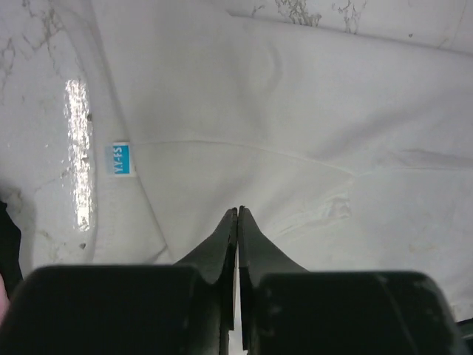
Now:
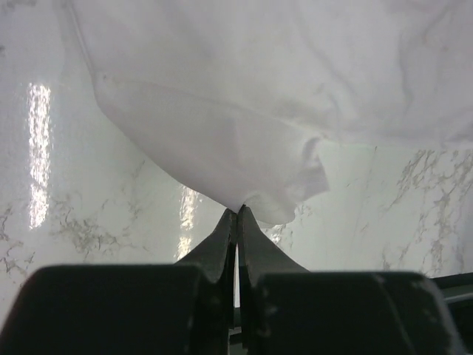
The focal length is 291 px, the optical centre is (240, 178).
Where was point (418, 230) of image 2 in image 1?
hidden
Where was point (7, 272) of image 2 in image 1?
out of view
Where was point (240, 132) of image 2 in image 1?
hidden
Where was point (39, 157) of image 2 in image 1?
hidden
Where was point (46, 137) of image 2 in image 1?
hidden
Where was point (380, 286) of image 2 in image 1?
on the gripper
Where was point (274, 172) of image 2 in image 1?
hidden
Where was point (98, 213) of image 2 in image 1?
hidden
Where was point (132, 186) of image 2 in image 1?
hidden
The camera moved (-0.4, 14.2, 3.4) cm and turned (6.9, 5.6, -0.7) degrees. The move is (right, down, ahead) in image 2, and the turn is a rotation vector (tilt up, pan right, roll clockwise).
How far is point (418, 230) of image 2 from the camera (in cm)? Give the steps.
Match in image 1: hidden, so can't triangulate
Depth by eye: about 36.3 cm
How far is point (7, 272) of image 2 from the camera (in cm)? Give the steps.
Match in image 1: out of view, so can't triangulate
Depth by eye: about 18.4 cm
